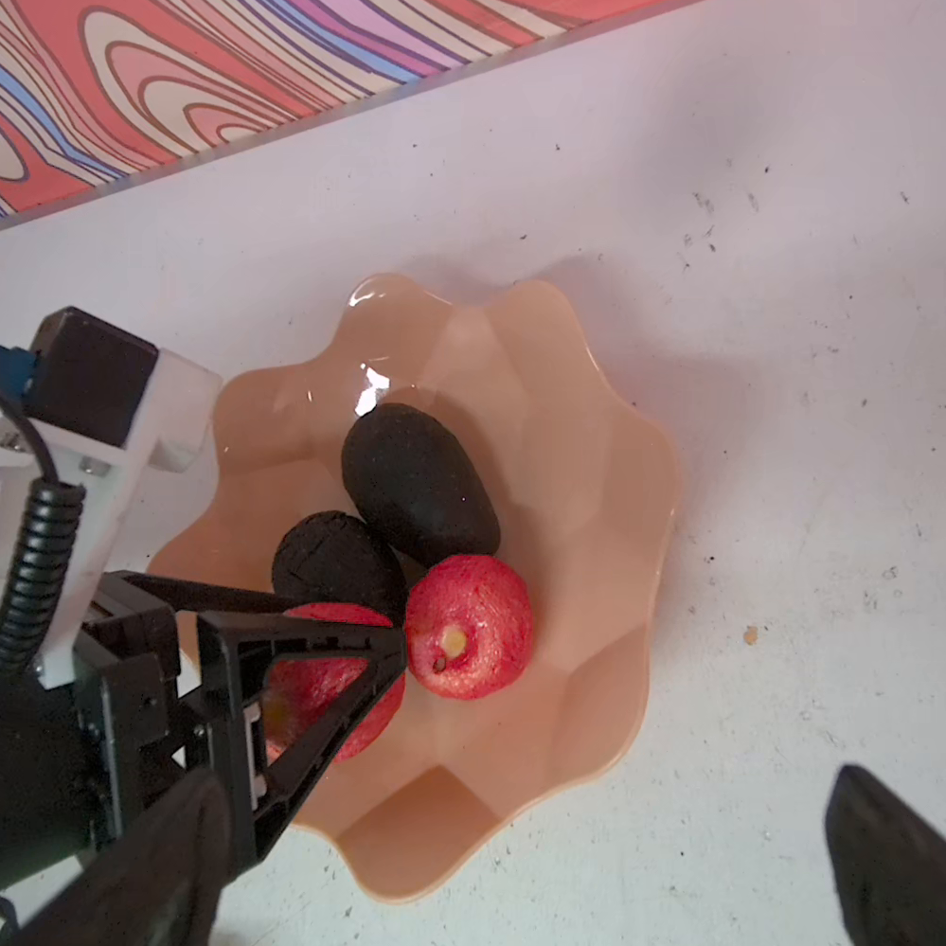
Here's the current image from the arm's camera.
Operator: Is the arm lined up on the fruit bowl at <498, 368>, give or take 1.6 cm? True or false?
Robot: false
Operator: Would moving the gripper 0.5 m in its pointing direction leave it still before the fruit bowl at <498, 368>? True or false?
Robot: false
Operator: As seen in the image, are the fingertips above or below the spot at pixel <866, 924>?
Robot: above
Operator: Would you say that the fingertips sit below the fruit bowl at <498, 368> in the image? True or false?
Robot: true
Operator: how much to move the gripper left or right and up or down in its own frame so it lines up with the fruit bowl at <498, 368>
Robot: left by 0.7 cm, down by 3.0 cm
